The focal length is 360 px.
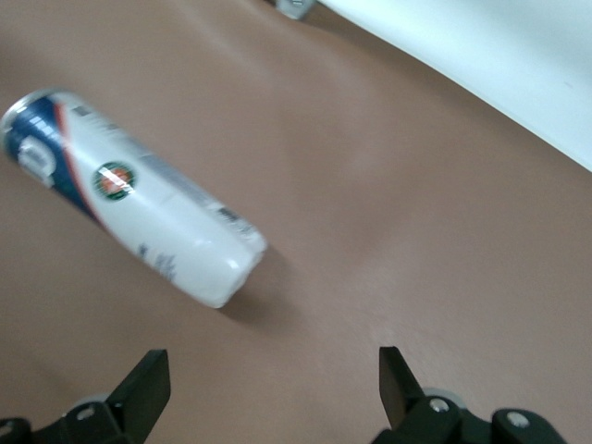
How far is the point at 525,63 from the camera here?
1.220ft

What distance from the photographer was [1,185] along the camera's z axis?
0.321 m

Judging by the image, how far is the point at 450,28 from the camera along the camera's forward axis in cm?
37.3

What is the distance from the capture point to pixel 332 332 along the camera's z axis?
0.322m

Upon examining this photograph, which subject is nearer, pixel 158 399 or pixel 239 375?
pixel 158 399

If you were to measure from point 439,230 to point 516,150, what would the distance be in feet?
0.383

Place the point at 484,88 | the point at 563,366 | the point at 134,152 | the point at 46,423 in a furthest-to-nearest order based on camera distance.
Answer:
the point at 484,88 > the point at 563,366 > the point at 46,423 > the point at 134,152

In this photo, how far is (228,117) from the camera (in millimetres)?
343

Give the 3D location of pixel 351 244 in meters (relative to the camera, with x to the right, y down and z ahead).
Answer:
(0.049, 0.020, 0.335)

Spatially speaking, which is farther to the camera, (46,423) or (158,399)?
(46,423)

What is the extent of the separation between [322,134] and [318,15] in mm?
129

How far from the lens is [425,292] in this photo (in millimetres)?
331

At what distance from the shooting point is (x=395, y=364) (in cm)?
13.2

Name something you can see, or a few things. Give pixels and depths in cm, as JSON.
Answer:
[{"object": "can", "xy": [140, 198], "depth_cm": 25.2}]

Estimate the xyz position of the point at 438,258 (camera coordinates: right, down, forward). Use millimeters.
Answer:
(133, 33, 337)

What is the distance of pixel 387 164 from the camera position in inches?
13.67

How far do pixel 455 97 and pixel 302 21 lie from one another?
174 millimetres

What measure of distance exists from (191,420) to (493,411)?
26.6 cm
